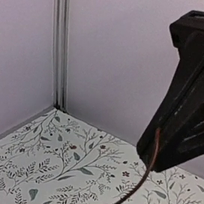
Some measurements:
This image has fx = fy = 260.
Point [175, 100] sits thirteen centimetres from the camera.
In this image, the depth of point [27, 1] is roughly fifty-nine centimetres.
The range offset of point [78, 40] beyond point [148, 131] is fifty-eight centimetres.
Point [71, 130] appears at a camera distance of sixty-eight centimetres.
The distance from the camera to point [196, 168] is sixty-one centimetres.
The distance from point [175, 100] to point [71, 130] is fifty-seven centimetres.
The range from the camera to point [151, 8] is fifty-five centimetres.
